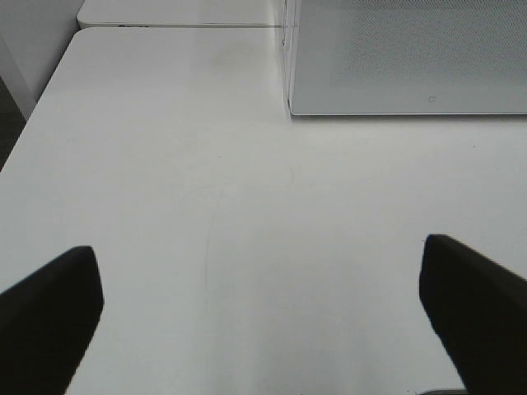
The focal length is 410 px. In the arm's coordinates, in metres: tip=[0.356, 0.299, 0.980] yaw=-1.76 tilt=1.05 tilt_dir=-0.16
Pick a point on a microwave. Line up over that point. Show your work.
Microwave: pixel (361, 57)
Spot straight below the gripper: below the image
Error right in the image ≈ 0.113 m
Error up in the image ≈ 0.365 m
Image right, in the arm's axes = (cos(yaw), sin(yaw)) = (cos(-1.76), sin(-1.76)) = (-0.188, -0.982)
Image up, in the arm's axes = (-sin(yaw), cos(yaw)) = (0.982, -0.188)
Move = error right · image right + error up · image up = 0.113 · (-0.188, -0.982) + 0.365 · (0.982, -0.188) = (0.337, -0.180) m
Goal = tip + move = (0.356, 0.299) + (0.337, -0.180) = (0.693, 0.119) m
Distance to move = √(0.337² + (-0.180)²) = 0.382 m
Lined up before the move (within 0.02 m)? 0.382 ≥ 0.02, so no
